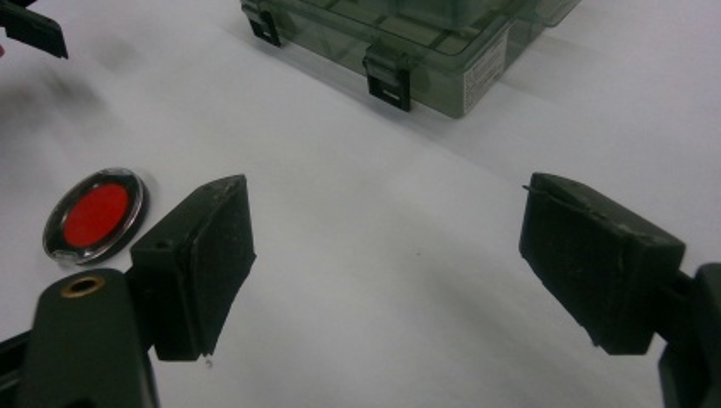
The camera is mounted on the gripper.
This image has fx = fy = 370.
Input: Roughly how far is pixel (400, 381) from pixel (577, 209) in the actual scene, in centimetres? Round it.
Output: 9 centimeters.
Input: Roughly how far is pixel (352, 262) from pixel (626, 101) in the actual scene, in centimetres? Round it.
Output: 15 centimeters.
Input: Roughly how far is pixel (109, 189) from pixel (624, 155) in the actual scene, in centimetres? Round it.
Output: 27 centimeters.
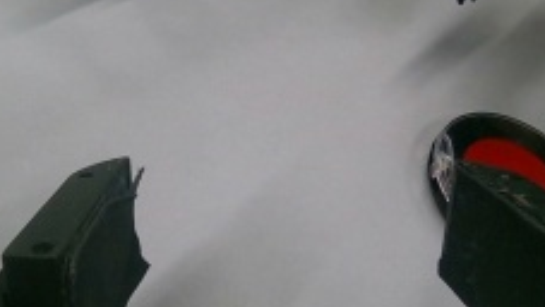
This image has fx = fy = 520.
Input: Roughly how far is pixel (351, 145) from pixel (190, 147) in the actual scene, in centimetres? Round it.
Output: 6 centimeters.
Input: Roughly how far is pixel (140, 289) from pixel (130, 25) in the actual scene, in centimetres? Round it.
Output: 10 centimeters.
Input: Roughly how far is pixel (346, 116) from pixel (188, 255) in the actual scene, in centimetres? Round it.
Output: 8 centimeters.
